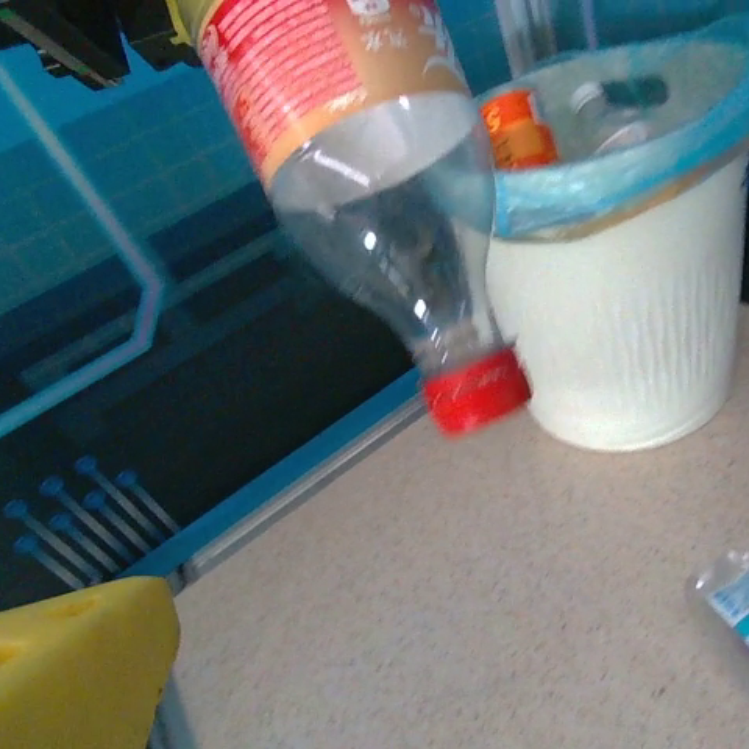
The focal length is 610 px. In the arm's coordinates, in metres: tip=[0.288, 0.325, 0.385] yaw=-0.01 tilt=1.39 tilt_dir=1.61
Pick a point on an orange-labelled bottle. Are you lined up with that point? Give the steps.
Orange-labelled bottle: at (517, 128)
Going straight down, the gripper lands: below the image
Error right in the image ≈ 0.022 m
Error up in the image ≈ 0.432 m
Image right, in the arm's axes = (cos(yaw), sin(yaw)) = (cos(-0.01), sin(-0.01)) = (1.000, -0.010)
Image up, in the arm's axes = (-sin(yaw), cos(yaw)) = (0.010, 1.000)
Move = error right × image right + error up × image up = 0.022 × (1.000, -0.010) + 0.432 × (0.010, 1.000) = (0.026, 0.432) m
Goal = tip + move = (0.288, 0.325) + (0.026, 0.432) = (0.314, 0.757) m
Length of the move = √(0.026² + 0.432²) = 0.433 m
Lined up (within 0.02 m)? 0.433 ≥ 0.02, so no
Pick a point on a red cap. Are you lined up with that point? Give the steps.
Red cap: at (475, 392)
Going straight down, the gripper lands: below the image
Error right in the image ≈ -0.005 m
Error up in the image ≈ 0.076 m
Image right, in the arm's axes = (cos(yaw), sin(yaw)) = (cos(-0.01), sin(-0.01)) = (1.000, -0.010)
Image up, in the arm's axes = (-sin(yaw), cos(yaw)) = (0.010, 1.000)
Move = error right × image right + error up × image up = -0.005 × (1.000, -0.010) + 0.076 × (0.010, 1.000) = (-0.004, 0.076) m
Goal = tip + move = (0.288, 0.325) + (-0.004, 0.076) = (0.284, 0.401) m
Length of the move = √((-0.004)² + 0.076²) = 0.076 m
Lined up (within 0.02 m)? 0.076 ≥ 0.02, so no
